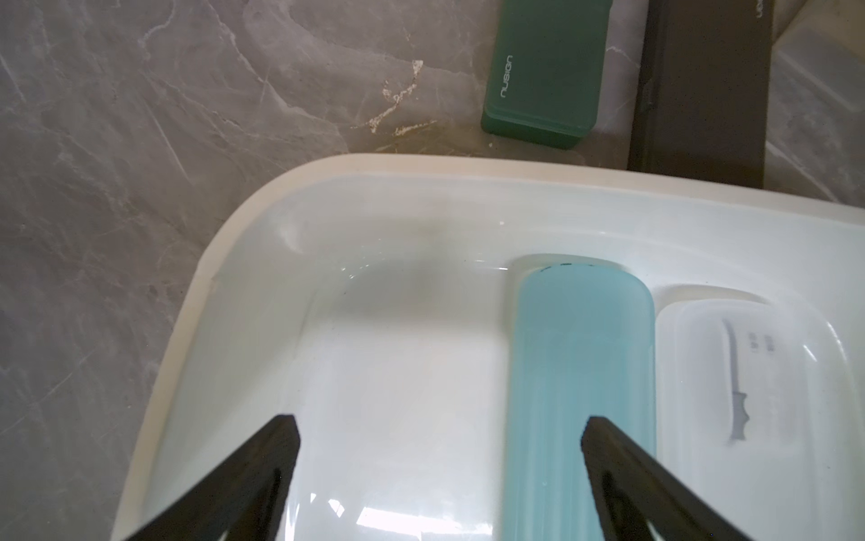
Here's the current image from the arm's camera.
Laterally, the dark green case at (551,40) lies away from the gripper tips by 0.073 meters right.
Only counting the approach direction, the dark green case at (551,40) is forward of the fingertip plane by 0.168 meters.
To aim directly at the dark green case at (551,40), the end effector must shift, in its own camera frame, up.
